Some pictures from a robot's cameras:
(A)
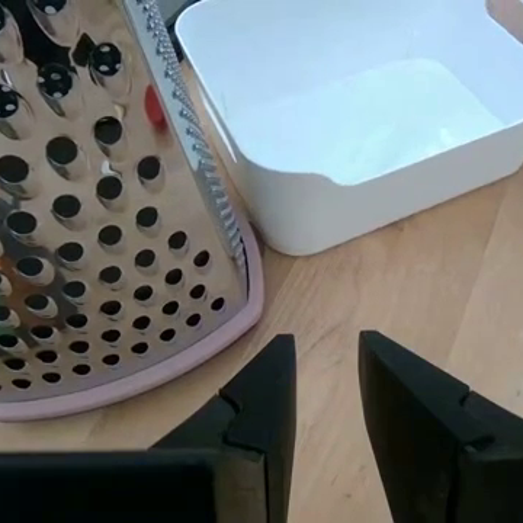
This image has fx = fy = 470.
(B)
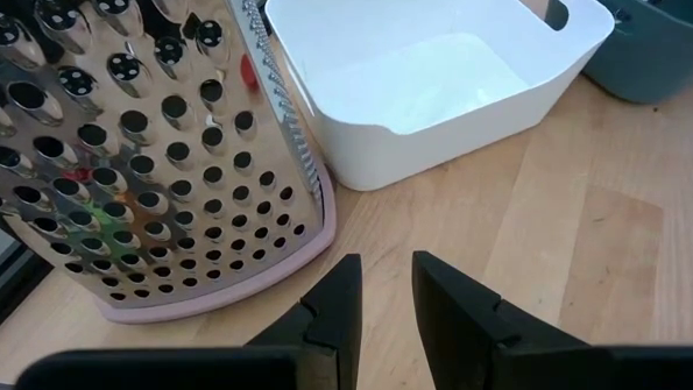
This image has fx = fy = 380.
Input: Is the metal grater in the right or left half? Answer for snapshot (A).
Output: Left
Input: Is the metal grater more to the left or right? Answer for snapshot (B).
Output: Left
